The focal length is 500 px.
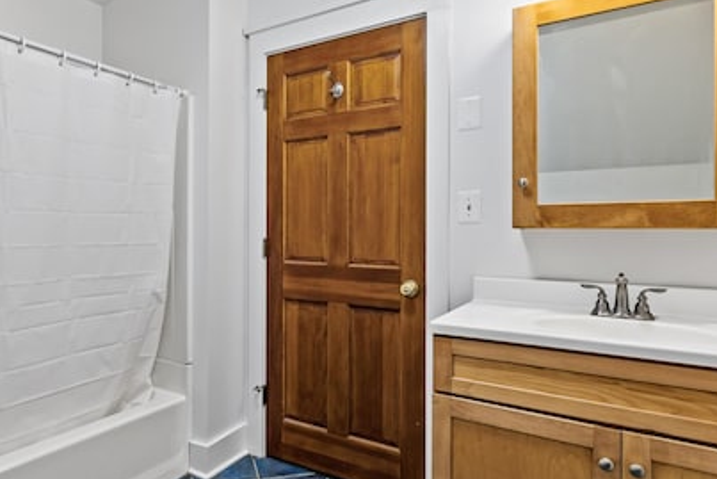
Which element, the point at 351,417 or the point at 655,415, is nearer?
the point at 655,415

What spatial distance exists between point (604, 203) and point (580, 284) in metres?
0.26

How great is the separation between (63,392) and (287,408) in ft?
3.17

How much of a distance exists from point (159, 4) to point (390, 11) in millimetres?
1140

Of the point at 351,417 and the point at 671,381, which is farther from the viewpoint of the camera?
the point at 351,417

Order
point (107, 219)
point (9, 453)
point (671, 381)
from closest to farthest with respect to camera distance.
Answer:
point (671, 381), point (9, 453), point (107, 219)

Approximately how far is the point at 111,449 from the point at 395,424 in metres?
1.10

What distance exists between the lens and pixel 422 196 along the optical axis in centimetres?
195

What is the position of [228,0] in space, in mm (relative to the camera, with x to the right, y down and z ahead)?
(-609, -1102, 2222)

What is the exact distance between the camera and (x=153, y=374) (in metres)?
2.21

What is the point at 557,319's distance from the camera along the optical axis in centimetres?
153

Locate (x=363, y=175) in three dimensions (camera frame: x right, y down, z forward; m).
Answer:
(0.01, -0.26, 2.05)

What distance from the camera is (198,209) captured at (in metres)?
2.16

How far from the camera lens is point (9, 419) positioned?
150cm

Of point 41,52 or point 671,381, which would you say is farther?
point 41,52

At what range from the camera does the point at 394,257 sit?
2010 mm

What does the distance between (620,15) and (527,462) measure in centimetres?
132

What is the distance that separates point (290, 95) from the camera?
221 cm

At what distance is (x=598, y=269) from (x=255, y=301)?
1.40 meters

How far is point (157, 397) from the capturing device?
2079mm

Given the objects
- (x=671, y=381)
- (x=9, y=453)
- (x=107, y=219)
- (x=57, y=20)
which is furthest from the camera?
(x=57, y=20)

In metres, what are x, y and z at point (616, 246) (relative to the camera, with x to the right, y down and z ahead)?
(0.78, 0.02, 1.69)

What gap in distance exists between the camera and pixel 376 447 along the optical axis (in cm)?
204
